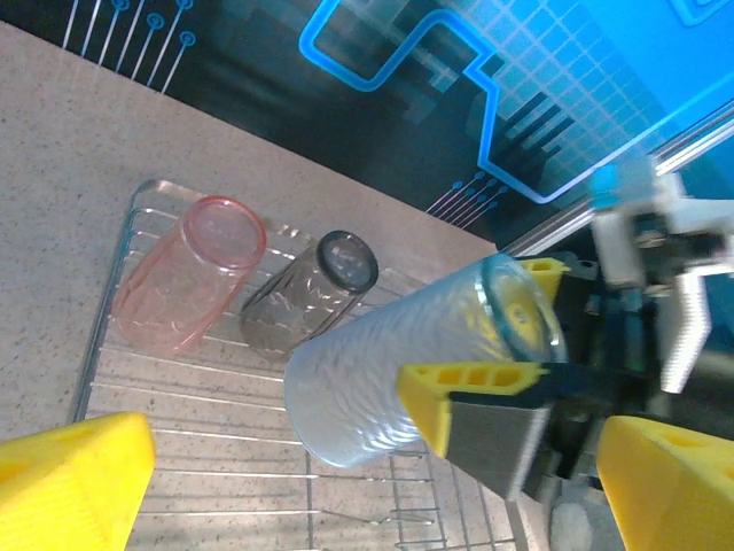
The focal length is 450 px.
which way should the gripper go, right or left, to give the smoky grey cup at (310,293) more room?
right
Given a maximum fingertip travel of 200 millimetres, is the pink cup at (189,276) out of reach of the gripper? (Y/N)
Y
